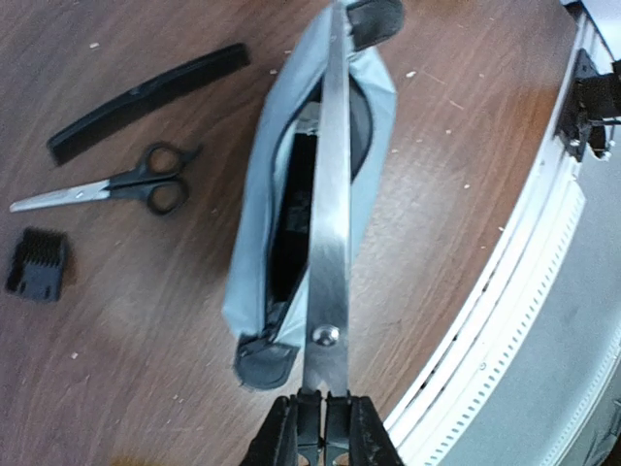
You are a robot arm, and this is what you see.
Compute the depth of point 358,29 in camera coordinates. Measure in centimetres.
approximately 15.1 centimetres

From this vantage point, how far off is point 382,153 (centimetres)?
approximately 15.7 centimetres

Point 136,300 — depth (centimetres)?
approximately 22.0 centimetres

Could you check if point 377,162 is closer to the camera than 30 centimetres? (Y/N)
Y

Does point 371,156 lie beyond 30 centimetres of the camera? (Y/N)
N

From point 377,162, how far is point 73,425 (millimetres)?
approximately 334 millimetres

